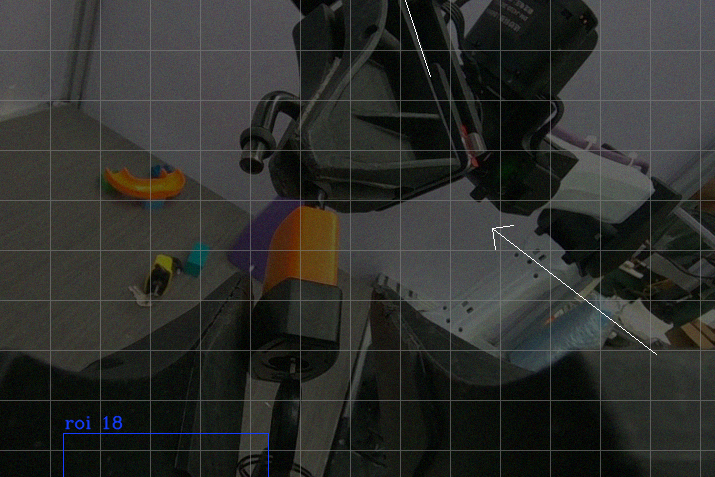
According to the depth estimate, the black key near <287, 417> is 107 mm from the camera.
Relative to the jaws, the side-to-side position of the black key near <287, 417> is 6 mm left.
